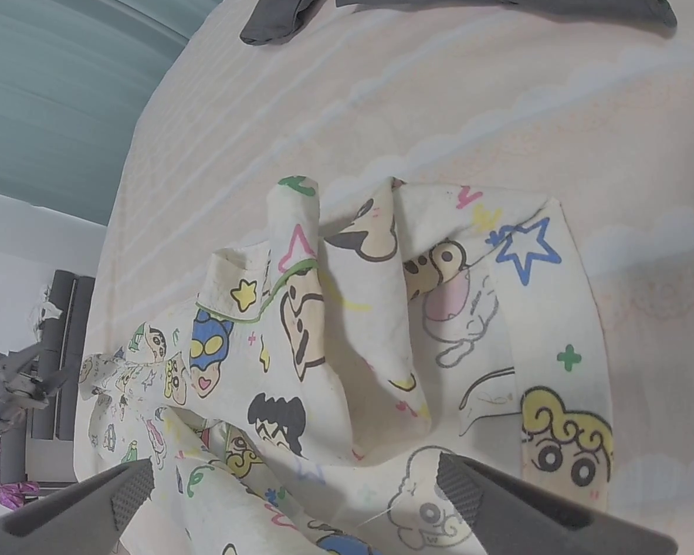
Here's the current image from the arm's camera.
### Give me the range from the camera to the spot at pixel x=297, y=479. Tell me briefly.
Its depth is about 14.3 centimeters.

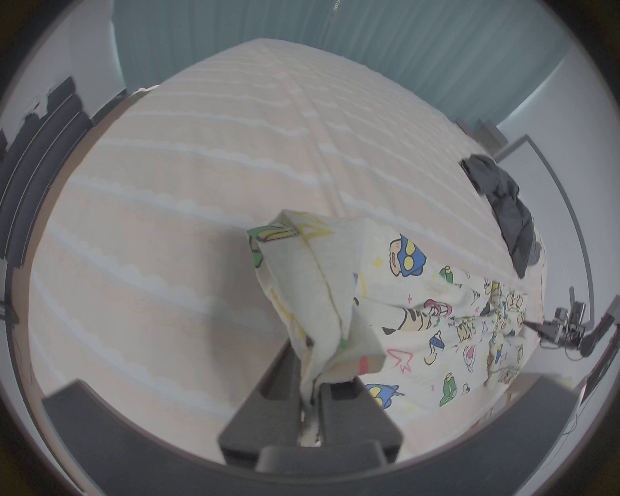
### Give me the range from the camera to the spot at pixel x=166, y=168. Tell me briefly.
Its depth is about 14.2 centimeters.

